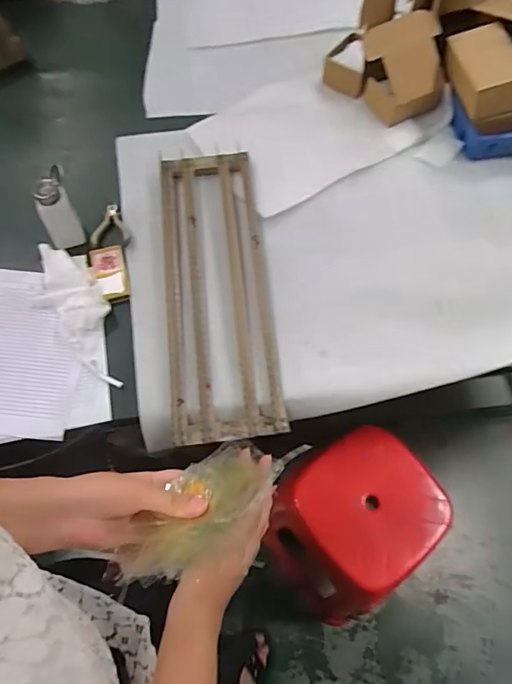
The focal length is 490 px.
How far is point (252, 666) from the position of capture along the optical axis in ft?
3.657

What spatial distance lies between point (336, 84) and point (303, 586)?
1.180 m

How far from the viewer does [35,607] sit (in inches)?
11.23

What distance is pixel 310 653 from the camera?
3.981ft

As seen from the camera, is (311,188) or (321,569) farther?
(321,569)

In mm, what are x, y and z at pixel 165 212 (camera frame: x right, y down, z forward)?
(-168, -240, 905)

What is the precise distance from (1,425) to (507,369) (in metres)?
0.801

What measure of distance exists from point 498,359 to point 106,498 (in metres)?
0.632

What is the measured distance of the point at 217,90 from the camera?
1245 mm

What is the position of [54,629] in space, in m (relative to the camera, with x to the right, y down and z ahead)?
(-0.113, 0.162, 0.275)

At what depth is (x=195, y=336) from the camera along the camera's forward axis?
801 mm

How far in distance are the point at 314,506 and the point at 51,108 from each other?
103.9cm

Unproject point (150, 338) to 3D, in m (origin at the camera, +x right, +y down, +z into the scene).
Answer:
(-0.177, -0.006, 0.814)

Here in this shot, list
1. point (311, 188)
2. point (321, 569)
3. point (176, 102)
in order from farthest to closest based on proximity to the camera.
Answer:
point (176, 102) → point (321, 569) → point (311, 188)

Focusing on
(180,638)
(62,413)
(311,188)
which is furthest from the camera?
(311,188)

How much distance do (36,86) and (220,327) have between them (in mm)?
775

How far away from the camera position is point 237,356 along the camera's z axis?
0.774 metres

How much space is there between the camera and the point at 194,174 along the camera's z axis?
94.0 centimetres

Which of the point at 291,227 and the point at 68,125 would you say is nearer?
the point at 291,227

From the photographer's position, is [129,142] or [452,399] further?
[452,399]

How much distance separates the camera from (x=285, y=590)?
123.0 centimetres

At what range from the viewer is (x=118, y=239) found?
898mm

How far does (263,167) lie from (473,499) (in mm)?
1071
